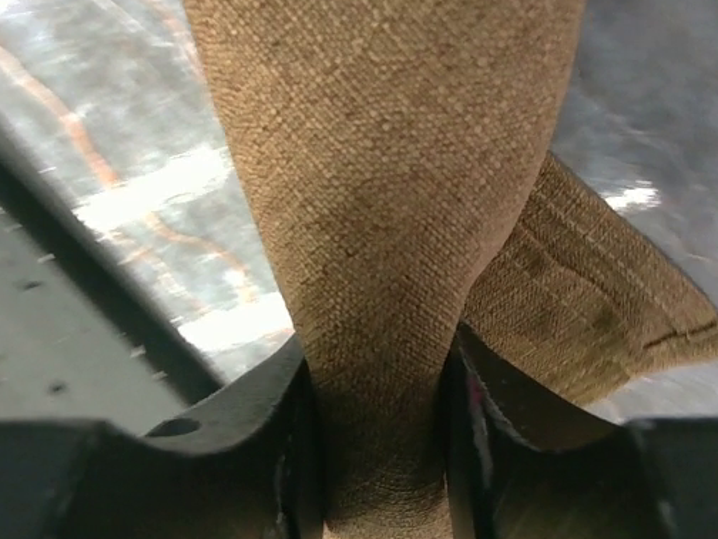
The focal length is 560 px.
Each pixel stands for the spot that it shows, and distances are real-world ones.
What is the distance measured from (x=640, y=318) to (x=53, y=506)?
135 mm

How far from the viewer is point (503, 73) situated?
0.08m

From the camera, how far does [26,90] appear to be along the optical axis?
13.9 cm

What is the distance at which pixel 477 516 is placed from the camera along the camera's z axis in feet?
0.26

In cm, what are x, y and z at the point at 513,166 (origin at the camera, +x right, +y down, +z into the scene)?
(2.5, -1.7, 8.7)

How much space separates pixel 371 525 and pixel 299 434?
4.2cm

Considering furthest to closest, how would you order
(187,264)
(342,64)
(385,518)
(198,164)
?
(187,264) → (198,164) → (385,518) → (342,64)

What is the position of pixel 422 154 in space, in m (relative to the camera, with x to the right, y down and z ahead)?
(0.009, -0.016, 0.079)

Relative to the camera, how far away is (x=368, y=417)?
0.10 m

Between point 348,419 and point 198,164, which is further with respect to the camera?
point 198,164

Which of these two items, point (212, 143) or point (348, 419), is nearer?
point (348, 419)

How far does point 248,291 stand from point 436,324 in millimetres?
80

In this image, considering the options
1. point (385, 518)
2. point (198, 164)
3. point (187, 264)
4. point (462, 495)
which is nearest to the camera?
point (462, 495)

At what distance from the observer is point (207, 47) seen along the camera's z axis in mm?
76

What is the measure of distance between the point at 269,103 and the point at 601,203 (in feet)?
0.26

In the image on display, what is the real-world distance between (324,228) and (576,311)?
0.275 feet

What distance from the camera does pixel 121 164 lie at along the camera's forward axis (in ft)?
0.48

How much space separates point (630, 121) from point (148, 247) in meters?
0.13

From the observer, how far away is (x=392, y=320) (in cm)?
9.4

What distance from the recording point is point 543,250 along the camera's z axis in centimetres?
13.1

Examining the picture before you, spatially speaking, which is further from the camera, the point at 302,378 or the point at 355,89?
the point at 302,378

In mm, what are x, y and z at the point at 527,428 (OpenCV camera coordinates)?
(22, 21, 72)

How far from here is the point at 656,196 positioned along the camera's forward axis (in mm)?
117
